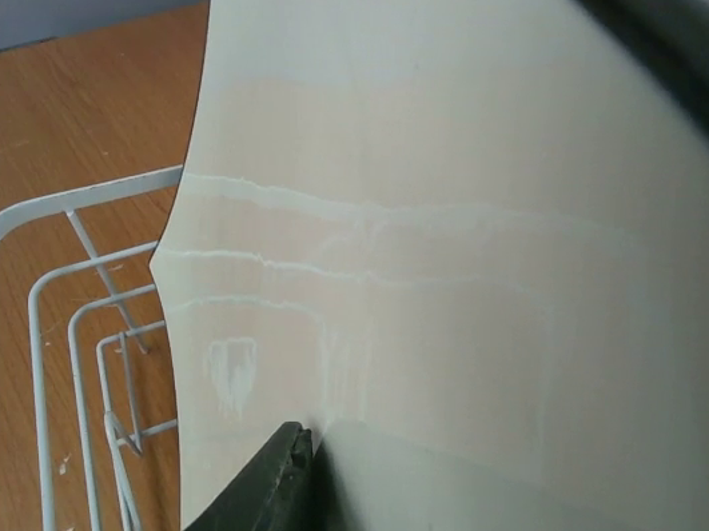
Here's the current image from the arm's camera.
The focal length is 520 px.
- range the surface at <75, 46> to the surface at <166, 180>: 14.9 in
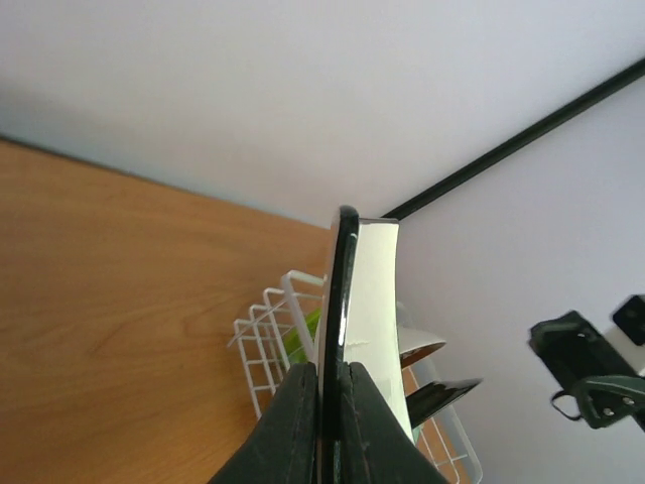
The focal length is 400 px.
- range the surface at <70, 237> to the surface at <485, 117>: 29.8 in
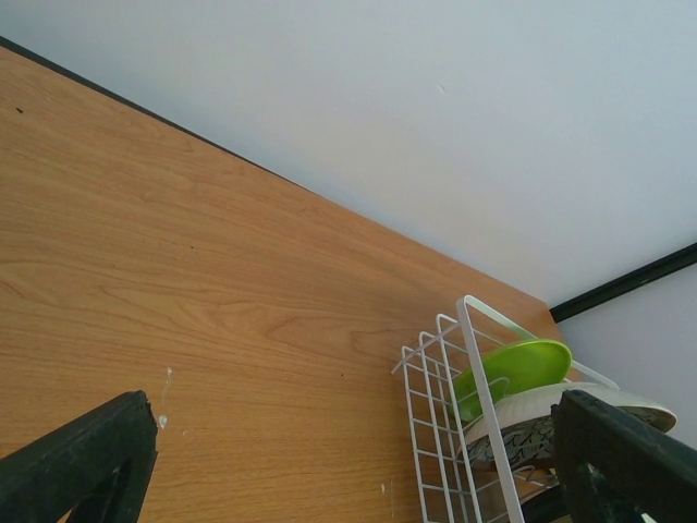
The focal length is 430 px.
- range the surface at <487, 193> to the surface at <642, 330>: 22.3 in
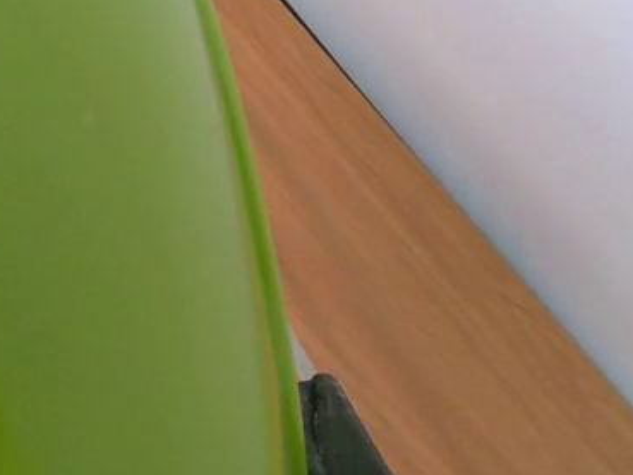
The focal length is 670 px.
- range the surface at <445, 383> to the surface at <476, 323>: 1.9 in
